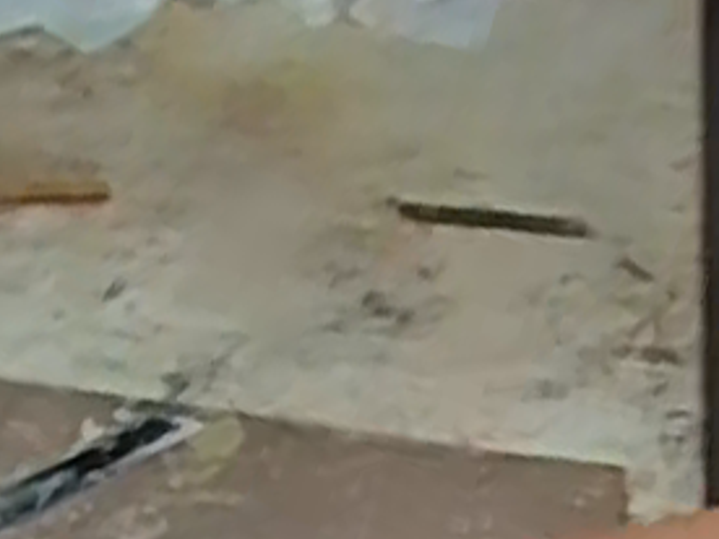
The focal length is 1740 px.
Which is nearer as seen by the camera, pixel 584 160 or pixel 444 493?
pixel 444 493

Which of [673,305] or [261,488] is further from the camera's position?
[673,305]

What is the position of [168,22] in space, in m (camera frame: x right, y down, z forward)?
(-0.118, -0.153, 1.079)

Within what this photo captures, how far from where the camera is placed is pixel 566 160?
913 millimetres

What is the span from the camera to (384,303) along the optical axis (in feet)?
2.672

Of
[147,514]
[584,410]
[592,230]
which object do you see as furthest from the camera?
[592,230]

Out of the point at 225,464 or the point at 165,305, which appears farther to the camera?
the point at 165,305

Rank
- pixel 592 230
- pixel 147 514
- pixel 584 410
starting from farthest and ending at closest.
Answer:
pixel 592 230 > pixel 584 410 > pixel 147 514

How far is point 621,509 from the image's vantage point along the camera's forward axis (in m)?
0.680

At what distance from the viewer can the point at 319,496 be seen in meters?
0.675

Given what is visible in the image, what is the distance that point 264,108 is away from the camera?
1036 millimetres

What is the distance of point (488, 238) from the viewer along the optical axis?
84.0 centimetres

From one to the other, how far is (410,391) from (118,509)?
5.91 inches

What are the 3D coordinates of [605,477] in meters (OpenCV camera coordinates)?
(0.097, 0.082, 0.684)

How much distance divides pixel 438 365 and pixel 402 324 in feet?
0.152

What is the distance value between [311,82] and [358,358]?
31.2 cm

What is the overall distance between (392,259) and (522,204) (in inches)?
3.28

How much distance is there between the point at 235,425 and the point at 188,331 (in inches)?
3.77

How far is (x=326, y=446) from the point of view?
700mm

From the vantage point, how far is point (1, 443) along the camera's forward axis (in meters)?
0.684

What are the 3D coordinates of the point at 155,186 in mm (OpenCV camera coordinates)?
(-105, -43, 899)

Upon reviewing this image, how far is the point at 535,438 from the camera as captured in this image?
0.734m

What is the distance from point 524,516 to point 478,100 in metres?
0.337
